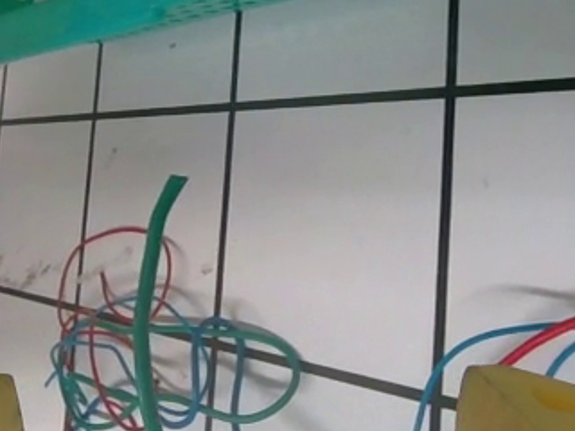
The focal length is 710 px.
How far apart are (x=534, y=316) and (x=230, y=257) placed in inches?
4.87

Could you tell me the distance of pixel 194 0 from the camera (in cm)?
17.4

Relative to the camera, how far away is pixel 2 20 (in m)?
0.224

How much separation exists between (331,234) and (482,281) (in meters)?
0.059

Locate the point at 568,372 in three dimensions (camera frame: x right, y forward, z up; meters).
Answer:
(0.079, 0.214, -0.044)

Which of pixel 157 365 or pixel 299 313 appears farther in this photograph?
pixel 157 365

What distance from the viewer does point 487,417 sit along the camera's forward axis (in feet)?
0.289

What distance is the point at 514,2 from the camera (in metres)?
0.226

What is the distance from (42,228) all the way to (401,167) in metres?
0.224

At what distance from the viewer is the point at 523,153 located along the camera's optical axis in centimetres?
22.3

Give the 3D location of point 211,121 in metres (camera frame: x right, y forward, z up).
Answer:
(-0.034, 0.308, 0.042)

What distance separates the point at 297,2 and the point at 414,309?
128 millimetres

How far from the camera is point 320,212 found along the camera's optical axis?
270 mm

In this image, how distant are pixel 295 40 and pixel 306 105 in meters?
0.028

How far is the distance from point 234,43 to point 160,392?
0.156 m

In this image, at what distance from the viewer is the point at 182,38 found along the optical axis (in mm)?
323

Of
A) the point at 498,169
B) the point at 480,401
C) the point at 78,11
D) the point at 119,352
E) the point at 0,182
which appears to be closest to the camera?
the point at 480,401

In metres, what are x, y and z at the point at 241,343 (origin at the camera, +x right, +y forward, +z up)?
(-0.019, 0.289, -0.051)

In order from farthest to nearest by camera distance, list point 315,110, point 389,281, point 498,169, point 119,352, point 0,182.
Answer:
1. point 0,182
2. point 119,352
3. point 315,110
4. point 389,281
5. point 498,169

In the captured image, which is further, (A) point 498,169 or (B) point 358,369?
(B) point 358,369

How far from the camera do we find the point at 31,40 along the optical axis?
21.4cm

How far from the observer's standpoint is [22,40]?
217 millimetres

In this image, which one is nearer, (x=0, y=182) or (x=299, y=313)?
(x=299, y=313)
